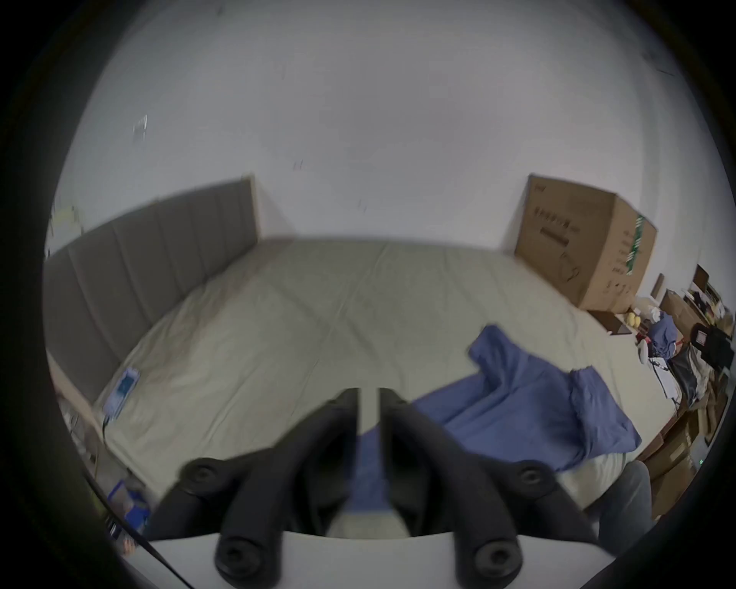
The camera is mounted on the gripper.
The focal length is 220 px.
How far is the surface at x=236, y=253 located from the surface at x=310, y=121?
722mm
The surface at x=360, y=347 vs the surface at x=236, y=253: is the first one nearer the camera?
Yes
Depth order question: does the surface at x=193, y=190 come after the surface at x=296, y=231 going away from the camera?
No
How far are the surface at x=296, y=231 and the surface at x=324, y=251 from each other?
350mm
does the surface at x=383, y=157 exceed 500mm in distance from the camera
Yes
